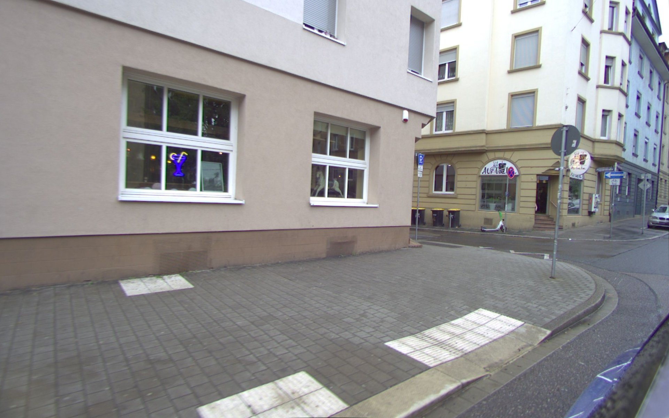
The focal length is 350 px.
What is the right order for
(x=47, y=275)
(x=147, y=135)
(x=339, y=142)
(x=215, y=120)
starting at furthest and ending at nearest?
(x=339, y=142) → (x=215, y=120) → (x=147, y=135) → (x=47, y=275)

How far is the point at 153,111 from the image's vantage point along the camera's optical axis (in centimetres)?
673

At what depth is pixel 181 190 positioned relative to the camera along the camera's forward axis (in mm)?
6330

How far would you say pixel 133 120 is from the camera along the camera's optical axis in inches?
241

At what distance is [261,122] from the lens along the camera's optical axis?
22.6 feet

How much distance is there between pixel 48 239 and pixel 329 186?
5644mm

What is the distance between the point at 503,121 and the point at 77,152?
19959 millimetres

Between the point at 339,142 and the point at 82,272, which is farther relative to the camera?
the point at 339,142

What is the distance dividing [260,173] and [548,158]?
55.1 ft

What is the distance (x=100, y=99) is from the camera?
5.17 meters

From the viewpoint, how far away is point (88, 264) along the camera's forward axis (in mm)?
5207

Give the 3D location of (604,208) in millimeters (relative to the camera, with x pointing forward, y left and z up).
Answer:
(23351, -18015, 47)

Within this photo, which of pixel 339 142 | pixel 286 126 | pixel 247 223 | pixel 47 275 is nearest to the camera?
pixel 47 275

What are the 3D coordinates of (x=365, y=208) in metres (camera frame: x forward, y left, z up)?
(8.87, -0.77, 0.01)

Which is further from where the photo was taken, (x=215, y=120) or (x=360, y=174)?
(x=360, y=174)

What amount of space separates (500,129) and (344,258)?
15627mm

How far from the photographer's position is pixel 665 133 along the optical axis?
35100 millimetres

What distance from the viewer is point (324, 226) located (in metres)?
8.04

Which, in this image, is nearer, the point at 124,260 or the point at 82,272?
the point at 82,272

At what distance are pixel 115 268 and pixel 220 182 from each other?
230cm

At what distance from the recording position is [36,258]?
15.8 feet

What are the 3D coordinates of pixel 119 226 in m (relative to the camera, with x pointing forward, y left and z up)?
(5.42, 3.39, -0.27)

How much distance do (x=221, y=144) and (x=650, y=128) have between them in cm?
3836
